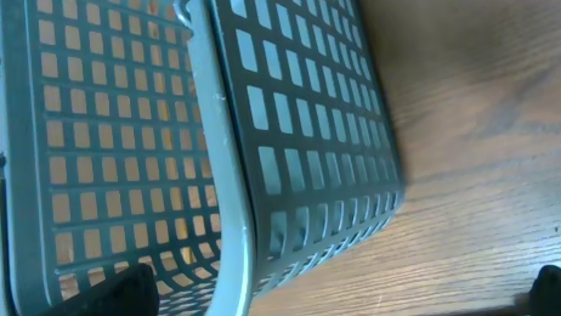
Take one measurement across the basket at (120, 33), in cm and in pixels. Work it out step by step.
Real size ≈ 31.1 cm
Edge pixels: (0, 145), (394, 145)
Size in pixels = 394 − 0 = 394 px
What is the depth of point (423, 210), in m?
0.41
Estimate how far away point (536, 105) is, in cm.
35.3
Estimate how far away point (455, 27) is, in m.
0.39
